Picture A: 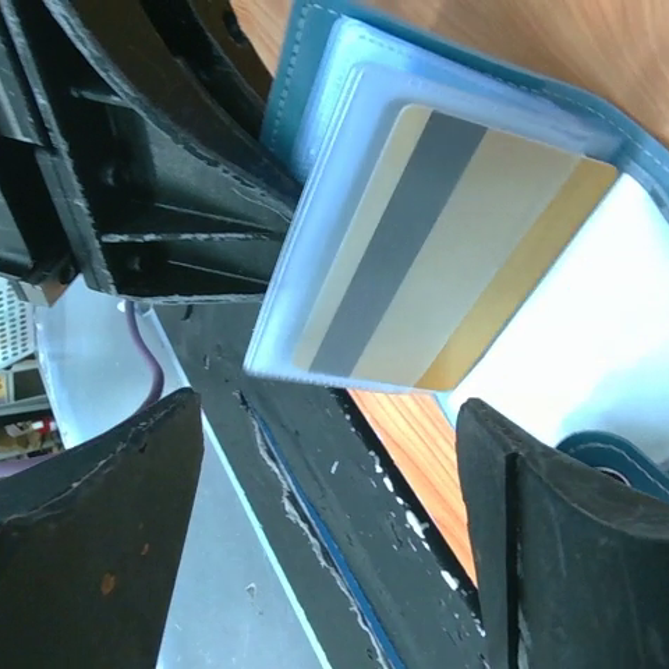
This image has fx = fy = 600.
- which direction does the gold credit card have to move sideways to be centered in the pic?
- left
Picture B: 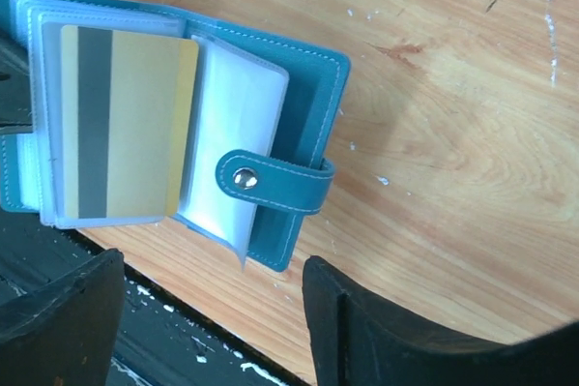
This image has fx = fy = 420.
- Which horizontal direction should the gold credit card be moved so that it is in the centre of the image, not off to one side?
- right
